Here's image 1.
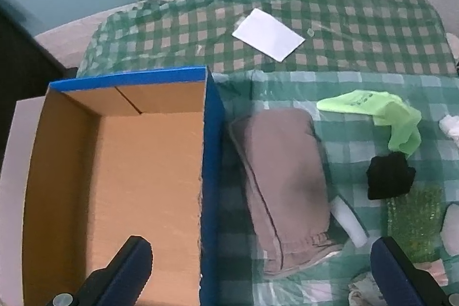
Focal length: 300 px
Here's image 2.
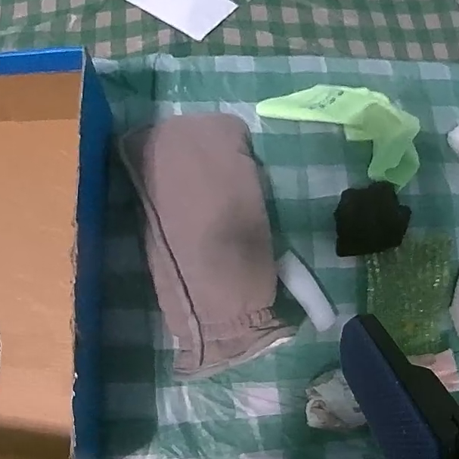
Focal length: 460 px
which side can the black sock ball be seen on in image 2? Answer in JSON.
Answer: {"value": "right"}
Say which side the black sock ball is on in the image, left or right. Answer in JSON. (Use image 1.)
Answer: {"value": "right"}
